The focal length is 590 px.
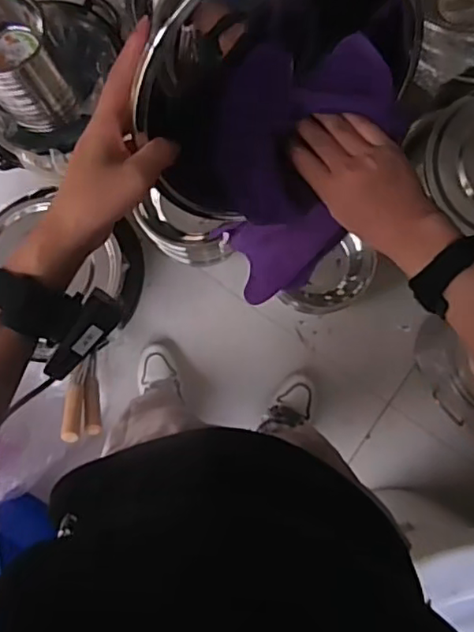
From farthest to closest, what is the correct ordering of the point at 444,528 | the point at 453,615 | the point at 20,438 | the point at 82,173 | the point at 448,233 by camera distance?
the point at 20,438 → the point at 444,528 → the point at 453,615 → the point at 448,233 → the point at 82,173

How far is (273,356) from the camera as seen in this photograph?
4.773 feet

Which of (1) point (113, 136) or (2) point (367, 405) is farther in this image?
(2) point (367, 405)

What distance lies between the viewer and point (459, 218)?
1.066 meters

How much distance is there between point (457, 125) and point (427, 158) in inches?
2.86

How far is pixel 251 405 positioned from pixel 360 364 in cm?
27.2

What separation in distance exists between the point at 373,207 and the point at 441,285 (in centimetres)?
8.2

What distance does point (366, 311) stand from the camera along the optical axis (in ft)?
4.526

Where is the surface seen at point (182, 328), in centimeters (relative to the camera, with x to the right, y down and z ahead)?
(-13.4, 2.6, 143.7)

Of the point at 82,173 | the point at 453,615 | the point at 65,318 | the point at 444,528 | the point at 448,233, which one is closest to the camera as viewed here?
the point at 82,173

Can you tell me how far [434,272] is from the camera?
0.464 meters

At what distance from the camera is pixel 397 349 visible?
136.7 centimetres

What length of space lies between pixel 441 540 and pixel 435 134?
2.207 ft

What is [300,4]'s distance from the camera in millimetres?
481

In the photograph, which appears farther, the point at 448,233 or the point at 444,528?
the point at 444,528

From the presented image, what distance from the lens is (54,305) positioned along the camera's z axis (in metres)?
0.417

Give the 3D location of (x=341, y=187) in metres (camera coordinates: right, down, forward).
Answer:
(0.087, -0.108, 0.489)

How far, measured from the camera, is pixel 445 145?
1.021m

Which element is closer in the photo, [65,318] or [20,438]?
[65,318]

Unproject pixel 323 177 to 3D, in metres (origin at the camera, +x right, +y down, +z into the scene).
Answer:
(0.073, -0.118, 0.494)

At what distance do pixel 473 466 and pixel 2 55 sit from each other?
1276 millimetres

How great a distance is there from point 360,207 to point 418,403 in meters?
0.964

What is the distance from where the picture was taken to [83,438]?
1170 mm
